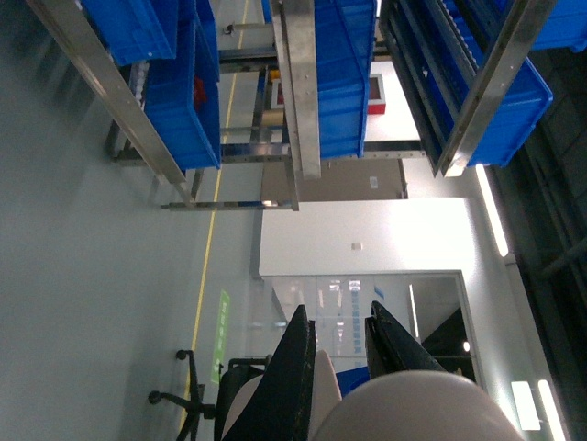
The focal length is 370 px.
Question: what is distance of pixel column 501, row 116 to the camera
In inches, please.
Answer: 47.2 in from the camera.

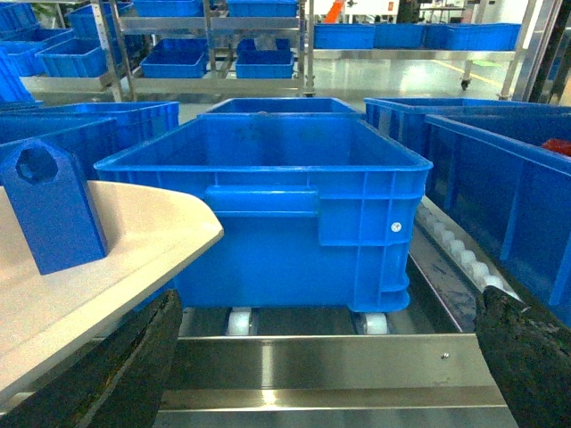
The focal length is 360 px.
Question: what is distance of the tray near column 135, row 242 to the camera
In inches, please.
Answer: 12.1 in from the camera.

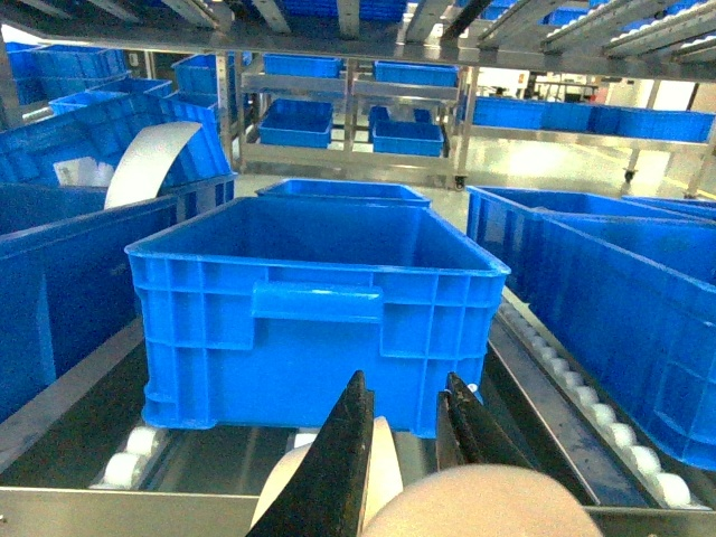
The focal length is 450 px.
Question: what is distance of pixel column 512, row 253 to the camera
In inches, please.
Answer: 32.6 in from the camera.

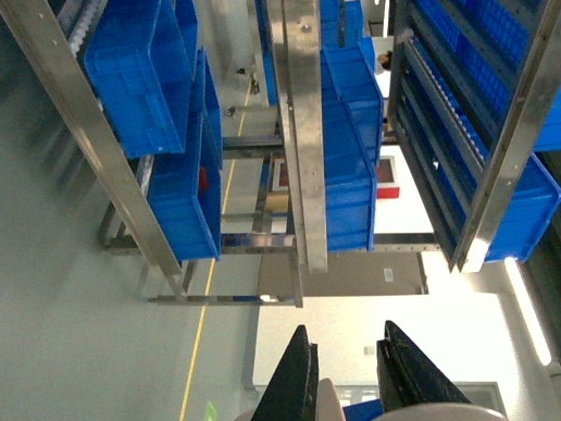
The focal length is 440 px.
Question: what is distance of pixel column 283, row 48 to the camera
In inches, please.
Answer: 37.9 in from the camera.

